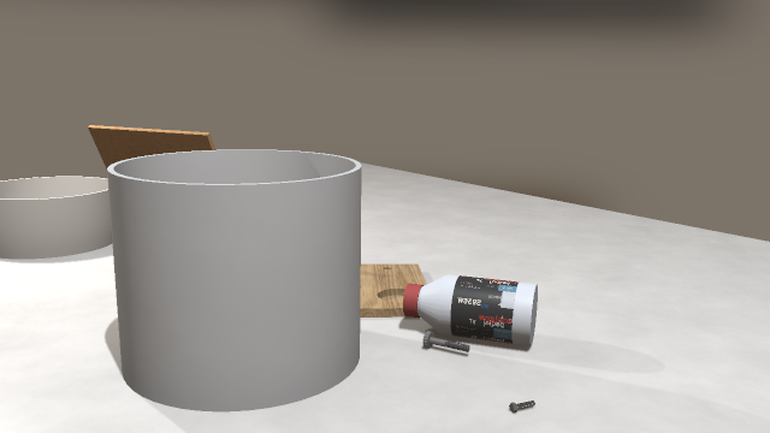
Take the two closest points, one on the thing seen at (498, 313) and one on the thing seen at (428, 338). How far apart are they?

~1 cm

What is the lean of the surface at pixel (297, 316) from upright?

~0°

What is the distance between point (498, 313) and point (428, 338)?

~6 cm

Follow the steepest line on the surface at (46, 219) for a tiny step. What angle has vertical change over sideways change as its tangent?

~88°

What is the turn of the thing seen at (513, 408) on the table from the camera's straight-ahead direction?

~65°

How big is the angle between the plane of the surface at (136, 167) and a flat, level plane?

~90°

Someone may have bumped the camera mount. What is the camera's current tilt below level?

~12°

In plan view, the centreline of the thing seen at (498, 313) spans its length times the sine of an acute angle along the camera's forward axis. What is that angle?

~18°

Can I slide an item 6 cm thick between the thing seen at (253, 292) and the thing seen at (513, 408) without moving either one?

yes

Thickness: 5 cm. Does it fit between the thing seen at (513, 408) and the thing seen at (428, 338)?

yes

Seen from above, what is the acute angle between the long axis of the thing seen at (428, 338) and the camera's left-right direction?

~29°

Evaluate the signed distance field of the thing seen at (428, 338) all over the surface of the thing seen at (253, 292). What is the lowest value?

~5 cm

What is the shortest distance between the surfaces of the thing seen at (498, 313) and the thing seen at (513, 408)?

~9 cm

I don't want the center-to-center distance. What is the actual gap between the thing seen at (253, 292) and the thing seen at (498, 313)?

~5 cm

